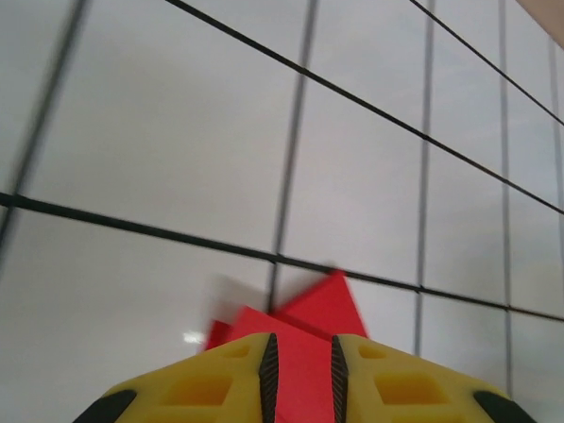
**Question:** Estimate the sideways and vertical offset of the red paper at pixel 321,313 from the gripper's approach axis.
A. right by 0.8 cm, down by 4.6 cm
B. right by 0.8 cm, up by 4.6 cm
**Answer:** A. right by 0.8 cm, down by 4.6 cm

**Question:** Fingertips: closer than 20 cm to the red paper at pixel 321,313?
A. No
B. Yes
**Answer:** B. Yes

